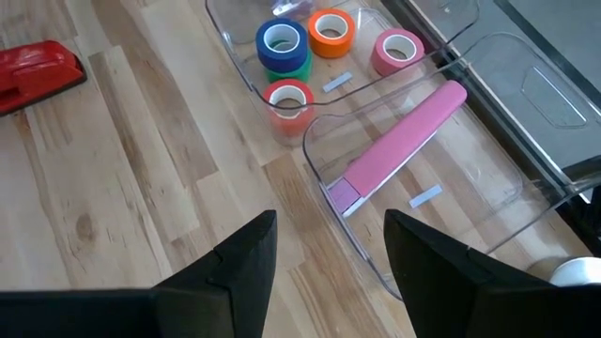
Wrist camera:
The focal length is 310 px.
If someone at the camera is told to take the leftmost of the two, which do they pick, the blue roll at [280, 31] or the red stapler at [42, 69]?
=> The red stapler
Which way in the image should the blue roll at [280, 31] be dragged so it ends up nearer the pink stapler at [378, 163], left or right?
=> Right
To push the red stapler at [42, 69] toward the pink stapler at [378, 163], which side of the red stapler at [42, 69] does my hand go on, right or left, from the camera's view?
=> Left
